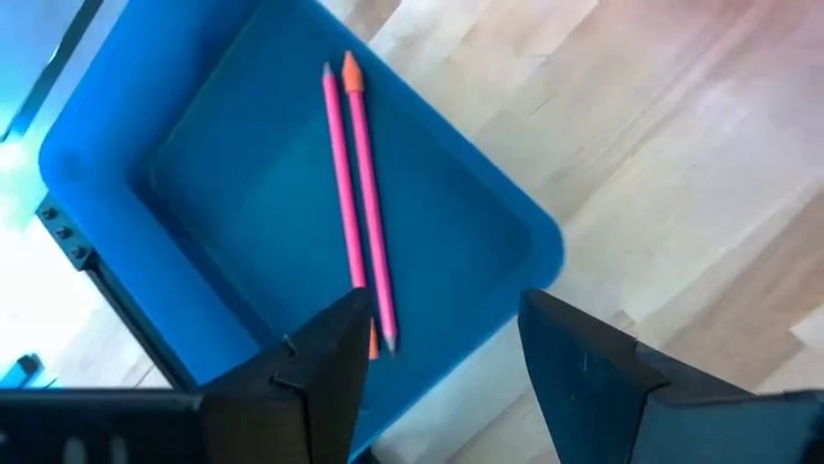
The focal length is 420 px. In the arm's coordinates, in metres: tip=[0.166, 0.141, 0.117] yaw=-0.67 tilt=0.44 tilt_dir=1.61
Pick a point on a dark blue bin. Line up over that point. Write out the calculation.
Dark blue bin: pixel (187, 168)
Where the gripper would land: (503, 266)
Gap right in the image ≈ -0.222 m
Gap up in the image ≈ 0.066 m
Image right, in the arm's axes = (cos(yaw), sin(yaw)) = (cos(-0.67), sin(-0.67)) = (0.784, -0.621)
Image up, in the arm's axes = (-sin(yaw), cos(yaw)) = (0.621, 0.784)
Move = gap right × image right + gap up × image up = -0.222 × (0.784, -0.621) + 0.066 × (0.621, 0.784) = (-0.133, 0.190) m
New position = tip + move = (0.166, 0.141) + (-0.133, 0.190) = (0.033, 0.331) m
Distance to move = √((-0.133)² + 0.190²) = 0.232 m
Lined up before the move (within 0.02 m)? 0.232 ≥ 0.02, so no
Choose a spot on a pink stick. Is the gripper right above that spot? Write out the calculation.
Pink stick: pixel (355, 97)
Where the gripper would land: (503, 266)
Gap right in the image ≈ -0.087 m
Gap up in the image ≈ 0.101 m
Image right, in the arm's axes = (cos(yaw), sin(yaw)) = (cos(-0.67), sin(-0.67)) = (0.784, -0.621)
Image up, in the arm's axes = (-sin(yaw), cos(yaw)) = (0.621, 0.784)
Move = gap right × image right + gap up × image up = -0.087 × (0.784, -0.621) + 0.101 × (0.621, 0.784) = (-0.005, 0.133) m
New position = tip + move = (0.166, 0.141) + (-0.005, 0.133) = (0.161, 0.274) m
Distance to move = √((-0.005)² + 0.133²) = 0.133 m
Lined up (within 0.02 m)? 0.133 ≥ 0.02, so no
